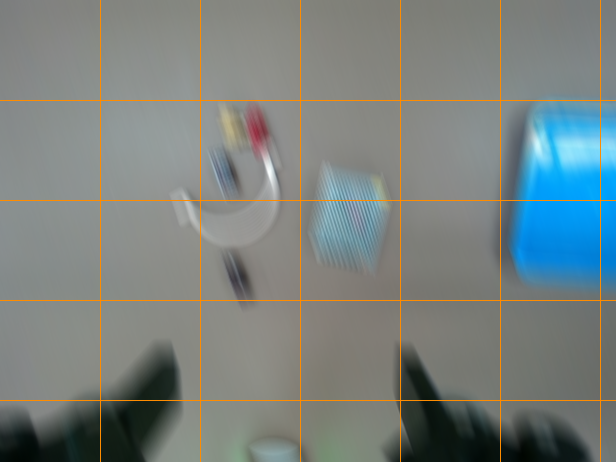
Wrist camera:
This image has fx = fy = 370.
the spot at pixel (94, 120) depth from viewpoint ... 62.9 centimetres.
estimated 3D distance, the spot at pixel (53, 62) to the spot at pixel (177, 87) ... 21.2 centimetres.
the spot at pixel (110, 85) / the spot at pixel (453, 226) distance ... 62.6 centimetres.
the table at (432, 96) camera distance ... 60.3 centimetres.
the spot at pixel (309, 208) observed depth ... 63.8 centimetres.
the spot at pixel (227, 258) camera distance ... 65.7 centimetres.
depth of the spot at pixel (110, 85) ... 61.9 centimetres.
